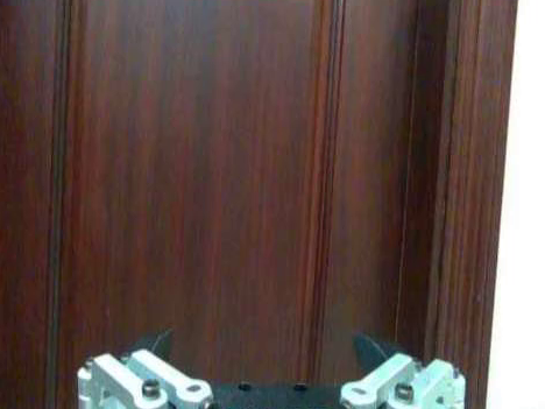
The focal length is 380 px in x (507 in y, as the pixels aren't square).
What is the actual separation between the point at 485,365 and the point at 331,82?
0.357 metres

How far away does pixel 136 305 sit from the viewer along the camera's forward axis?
1.917 ft

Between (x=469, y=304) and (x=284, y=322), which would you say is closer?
(x=469, y=304)

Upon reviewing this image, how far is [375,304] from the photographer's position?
0.605m

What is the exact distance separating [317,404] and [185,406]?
0.047 metres

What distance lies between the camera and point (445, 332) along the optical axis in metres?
0.492

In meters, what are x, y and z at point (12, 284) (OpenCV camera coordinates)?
(-0.410, 0.095, 0.560)

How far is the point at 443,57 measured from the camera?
513 mm

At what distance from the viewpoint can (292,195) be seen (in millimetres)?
597

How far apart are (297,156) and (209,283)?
20.4 centimetres

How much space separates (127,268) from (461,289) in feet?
1.561

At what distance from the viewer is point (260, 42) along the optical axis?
1.929 feet

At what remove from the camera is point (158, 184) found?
1.911 feet

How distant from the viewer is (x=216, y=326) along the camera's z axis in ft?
1.948

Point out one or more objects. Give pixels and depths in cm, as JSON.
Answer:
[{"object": "door panel", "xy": [199, 154], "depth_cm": 58.6}]

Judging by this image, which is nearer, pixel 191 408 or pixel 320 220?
pixel 191 408

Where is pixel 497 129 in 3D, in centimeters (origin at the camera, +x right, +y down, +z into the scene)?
(27.4, -6.8, 48.2)

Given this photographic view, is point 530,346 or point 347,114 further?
point 347,114
